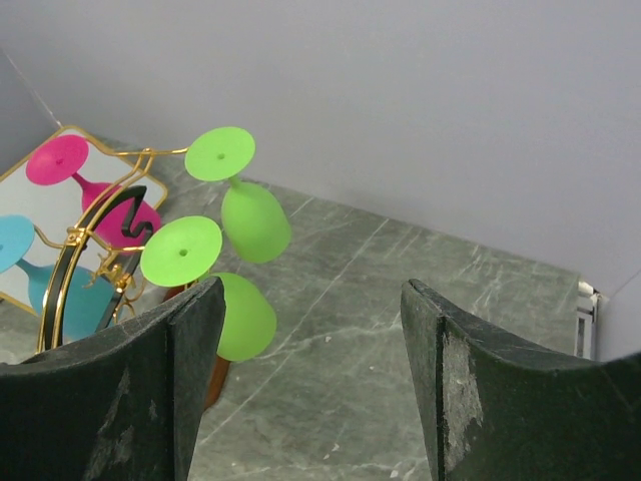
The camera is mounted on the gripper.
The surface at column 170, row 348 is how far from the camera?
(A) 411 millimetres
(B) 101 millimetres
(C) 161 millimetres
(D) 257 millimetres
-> (B)
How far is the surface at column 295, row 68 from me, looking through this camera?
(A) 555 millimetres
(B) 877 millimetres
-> (A)
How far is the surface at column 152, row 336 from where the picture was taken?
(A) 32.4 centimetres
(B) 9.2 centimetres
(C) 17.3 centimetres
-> (B)
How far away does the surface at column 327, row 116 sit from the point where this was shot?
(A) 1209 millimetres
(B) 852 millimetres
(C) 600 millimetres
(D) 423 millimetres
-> (C)
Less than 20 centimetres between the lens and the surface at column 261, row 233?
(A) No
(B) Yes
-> (A)
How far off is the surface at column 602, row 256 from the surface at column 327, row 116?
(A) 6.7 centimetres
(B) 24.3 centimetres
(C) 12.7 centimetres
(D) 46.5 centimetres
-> (D)
